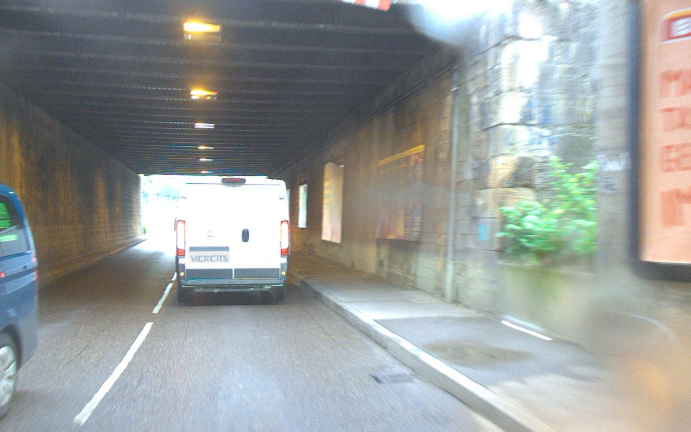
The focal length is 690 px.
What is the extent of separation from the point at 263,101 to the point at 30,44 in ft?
22.1

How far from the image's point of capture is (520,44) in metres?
9.93

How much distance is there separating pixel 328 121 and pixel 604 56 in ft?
51.4

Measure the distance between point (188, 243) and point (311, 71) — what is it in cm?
502

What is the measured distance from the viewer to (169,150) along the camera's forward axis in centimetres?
3161

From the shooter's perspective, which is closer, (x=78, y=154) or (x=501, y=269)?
(x=501, y=269)

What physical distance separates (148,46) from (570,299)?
347 inches

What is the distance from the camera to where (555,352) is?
740cm

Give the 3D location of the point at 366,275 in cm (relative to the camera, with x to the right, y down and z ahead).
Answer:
(53, 143, 1733)

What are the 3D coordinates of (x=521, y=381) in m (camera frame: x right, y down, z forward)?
(1.56, 1.40, 6.08)

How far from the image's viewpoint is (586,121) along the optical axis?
10.1m

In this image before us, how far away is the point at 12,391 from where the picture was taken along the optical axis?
5.34 metres

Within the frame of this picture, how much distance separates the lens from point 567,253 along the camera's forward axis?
894cm

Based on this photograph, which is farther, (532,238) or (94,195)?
(94,195)

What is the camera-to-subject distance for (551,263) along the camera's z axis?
29.3ft

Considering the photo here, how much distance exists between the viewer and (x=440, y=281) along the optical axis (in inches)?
481

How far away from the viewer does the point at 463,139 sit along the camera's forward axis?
11.5m

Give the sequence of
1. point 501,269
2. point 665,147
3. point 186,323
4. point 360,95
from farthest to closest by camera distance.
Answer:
point 360,95, point 186,323, point 501,269, point 665,147

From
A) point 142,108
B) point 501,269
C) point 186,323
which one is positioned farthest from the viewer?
point 142,108

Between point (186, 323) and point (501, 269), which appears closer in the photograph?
point (501, 269)

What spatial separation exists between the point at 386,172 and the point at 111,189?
20.6 meters

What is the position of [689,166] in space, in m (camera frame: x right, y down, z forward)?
(3.31, -0.46, 6.61)

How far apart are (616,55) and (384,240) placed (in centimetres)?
938
